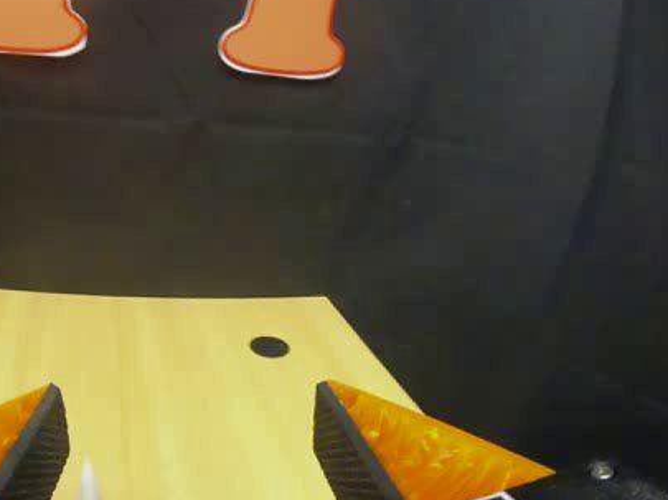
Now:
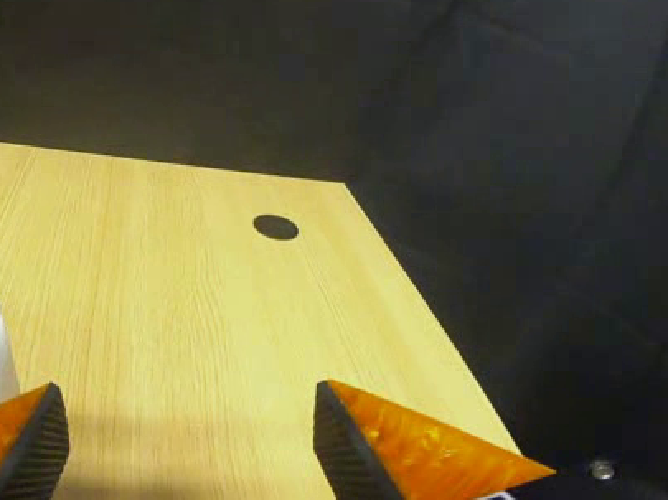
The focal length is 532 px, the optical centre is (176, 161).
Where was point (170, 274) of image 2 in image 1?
[186, 402]
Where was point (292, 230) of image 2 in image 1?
[284, 347]
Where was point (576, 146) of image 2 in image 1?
[531, 237]
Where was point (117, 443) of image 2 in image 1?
out of view
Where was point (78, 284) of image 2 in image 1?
[110, 418]
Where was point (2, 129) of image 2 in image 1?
[16, 278]
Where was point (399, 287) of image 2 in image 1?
[383, 388]
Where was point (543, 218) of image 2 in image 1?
[509, 303]
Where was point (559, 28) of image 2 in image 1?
[506, 136]
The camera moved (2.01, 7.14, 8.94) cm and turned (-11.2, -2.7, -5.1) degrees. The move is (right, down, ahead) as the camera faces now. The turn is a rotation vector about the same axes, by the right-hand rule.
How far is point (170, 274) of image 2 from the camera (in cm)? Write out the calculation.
Match in image 1: (186, 402)
Lens distortion: too large to triangulate
Depth ≈ 48.4 cm
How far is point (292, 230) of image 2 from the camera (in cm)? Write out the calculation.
Match in image 1: (284, 347)
Lens distortion: too large to triangulate
Depth ≈ 59.6 cm
